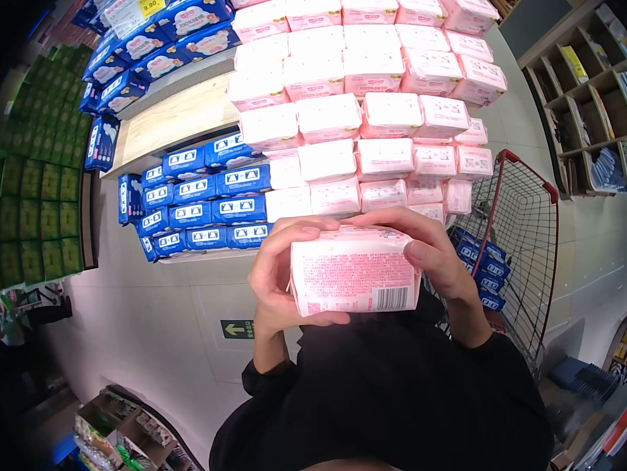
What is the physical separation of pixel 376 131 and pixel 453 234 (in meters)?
0.647

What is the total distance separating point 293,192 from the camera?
521 mm

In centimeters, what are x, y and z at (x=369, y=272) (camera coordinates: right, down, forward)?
(4.3, 2.8, 18.0)

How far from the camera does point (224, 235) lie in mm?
603

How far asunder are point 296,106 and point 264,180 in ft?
0.648

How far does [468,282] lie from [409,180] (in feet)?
1.210

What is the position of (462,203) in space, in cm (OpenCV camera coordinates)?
(36.1, -8.1, 50.3)

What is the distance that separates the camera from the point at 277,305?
0.219m

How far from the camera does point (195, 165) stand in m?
0.506

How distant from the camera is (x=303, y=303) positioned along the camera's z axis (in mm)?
189

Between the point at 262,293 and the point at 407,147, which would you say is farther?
the point at 407,147

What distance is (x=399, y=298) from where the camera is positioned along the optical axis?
0.594ft

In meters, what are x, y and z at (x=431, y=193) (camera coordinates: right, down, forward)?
(0.285, -0.106, 0.532)

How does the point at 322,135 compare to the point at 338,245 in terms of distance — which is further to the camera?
the point at 322,135

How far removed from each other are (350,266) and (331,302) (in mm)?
32

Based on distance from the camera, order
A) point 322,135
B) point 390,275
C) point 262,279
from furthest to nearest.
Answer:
point 322,135 > point 262,279 > point 390,275

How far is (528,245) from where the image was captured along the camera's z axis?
74.6cm

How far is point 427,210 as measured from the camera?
0.534 m

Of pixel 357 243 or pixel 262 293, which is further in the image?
pixel 262 293

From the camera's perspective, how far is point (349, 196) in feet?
1.598

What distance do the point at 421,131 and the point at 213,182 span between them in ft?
1.584

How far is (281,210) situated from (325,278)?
1.190ft

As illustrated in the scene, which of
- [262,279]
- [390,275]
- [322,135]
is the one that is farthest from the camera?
[322,135]
